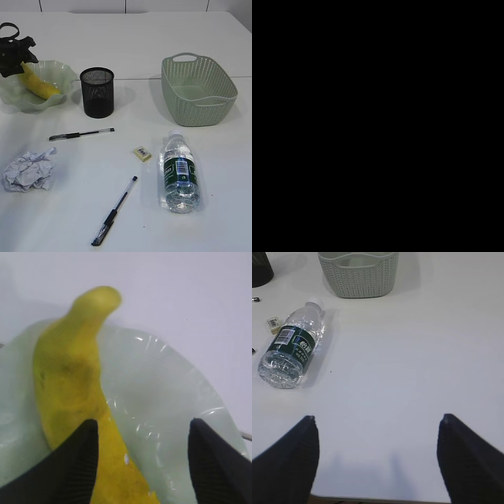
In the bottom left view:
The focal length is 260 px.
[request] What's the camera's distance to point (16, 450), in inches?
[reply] That's 6.2 in.
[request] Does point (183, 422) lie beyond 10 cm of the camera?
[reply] yes
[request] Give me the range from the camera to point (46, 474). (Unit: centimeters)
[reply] Looks like 7.7 cm.
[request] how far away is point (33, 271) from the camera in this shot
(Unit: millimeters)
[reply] Roughly 207 mm.
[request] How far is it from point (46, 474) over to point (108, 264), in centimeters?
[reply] That's roughly 22.0 cm.
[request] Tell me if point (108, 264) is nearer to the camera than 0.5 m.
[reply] yes
